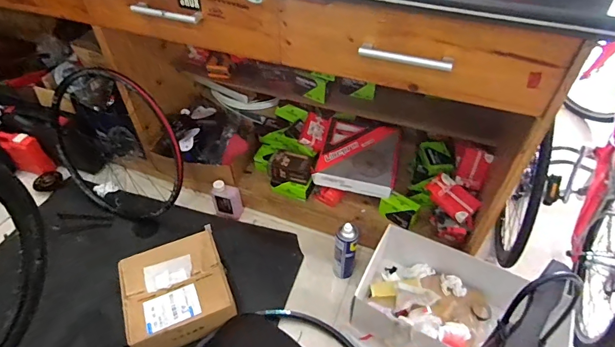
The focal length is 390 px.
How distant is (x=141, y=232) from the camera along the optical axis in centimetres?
131.9

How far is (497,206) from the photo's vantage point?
3.348 ft

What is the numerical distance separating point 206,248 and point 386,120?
70.8cm

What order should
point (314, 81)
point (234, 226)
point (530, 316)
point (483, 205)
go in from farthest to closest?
point (234, 226) → point (314, 81) → point (483, 205) → point (530, 316)

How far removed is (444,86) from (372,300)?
0.689 metres

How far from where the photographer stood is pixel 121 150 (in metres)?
1.381

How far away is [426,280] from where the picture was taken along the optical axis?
1.211 m

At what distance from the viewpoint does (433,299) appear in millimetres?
1129

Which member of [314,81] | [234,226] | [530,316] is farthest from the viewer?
[234,226]

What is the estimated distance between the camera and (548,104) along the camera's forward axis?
30.22 inches

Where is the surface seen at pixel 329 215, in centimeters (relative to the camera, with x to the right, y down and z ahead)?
(7.5, 14.1, 131.3)

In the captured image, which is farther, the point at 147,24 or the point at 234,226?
the point at 234,226

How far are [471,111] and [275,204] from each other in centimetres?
69.8

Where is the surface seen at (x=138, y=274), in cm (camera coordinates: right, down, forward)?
(-49.2, 29.5, 113.3)

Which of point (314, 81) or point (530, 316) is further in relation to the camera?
point (314, 81)

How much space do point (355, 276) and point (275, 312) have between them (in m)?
0.289

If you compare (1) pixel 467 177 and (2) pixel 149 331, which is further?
(1) pixel 467 177

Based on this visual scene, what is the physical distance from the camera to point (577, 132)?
2.018 meters

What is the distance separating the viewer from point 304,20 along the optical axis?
0.828m

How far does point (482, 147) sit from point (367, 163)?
1.136ft

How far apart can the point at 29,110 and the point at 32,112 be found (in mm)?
14

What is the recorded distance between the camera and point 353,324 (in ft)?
3.754

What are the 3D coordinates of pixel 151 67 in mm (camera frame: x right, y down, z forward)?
(-542, -368, 1349)
